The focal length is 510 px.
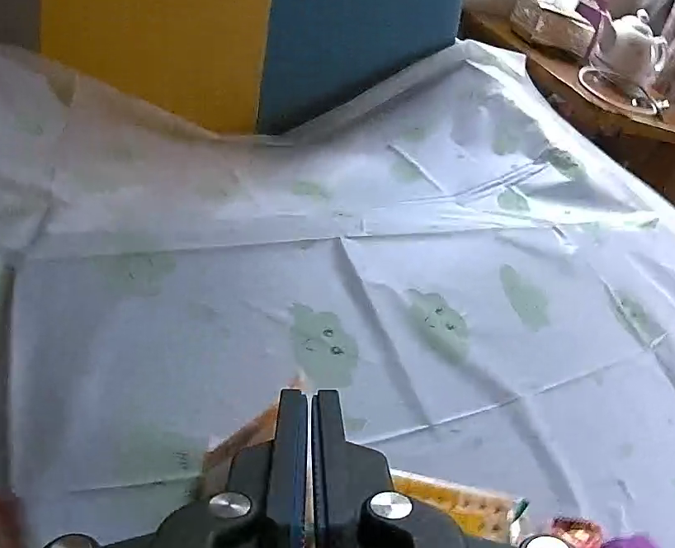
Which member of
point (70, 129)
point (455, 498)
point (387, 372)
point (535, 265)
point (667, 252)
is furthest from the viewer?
point (70, 129)

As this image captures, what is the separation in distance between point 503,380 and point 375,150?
511 millimetres

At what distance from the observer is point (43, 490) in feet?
0.685

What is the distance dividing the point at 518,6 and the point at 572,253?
2.759 ft

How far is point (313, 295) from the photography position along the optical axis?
1.169 ft

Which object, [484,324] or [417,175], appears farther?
[417,175]

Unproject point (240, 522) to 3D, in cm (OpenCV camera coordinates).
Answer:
(-1.4, 3.8, 7.1)

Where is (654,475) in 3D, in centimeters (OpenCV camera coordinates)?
(24.2, 15.2, 30.9)

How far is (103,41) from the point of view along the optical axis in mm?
679

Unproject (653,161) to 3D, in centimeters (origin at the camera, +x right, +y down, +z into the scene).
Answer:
(99.7, -34.6, 134.3)

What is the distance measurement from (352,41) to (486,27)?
43.0 centimetres

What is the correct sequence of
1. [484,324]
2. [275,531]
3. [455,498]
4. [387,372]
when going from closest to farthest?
[275,531] → [455,498] → [387,372] → [484,324]

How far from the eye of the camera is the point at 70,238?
33.0 cm

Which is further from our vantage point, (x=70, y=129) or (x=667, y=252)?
(x=70, y=129)

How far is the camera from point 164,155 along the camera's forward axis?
0.677 m

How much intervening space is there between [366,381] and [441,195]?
1.389 feet

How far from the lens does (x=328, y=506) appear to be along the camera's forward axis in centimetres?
7.8

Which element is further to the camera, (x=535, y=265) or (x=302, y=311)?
(x=535, y=265)

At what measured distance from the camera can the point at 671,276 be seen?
0.503m

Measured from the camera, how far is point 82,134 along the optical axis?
2.063 feet

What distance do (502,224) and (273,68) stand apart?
1.703 ft

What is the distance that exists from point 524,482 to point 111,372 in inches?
10.28

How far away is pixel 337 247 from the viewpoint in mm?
396
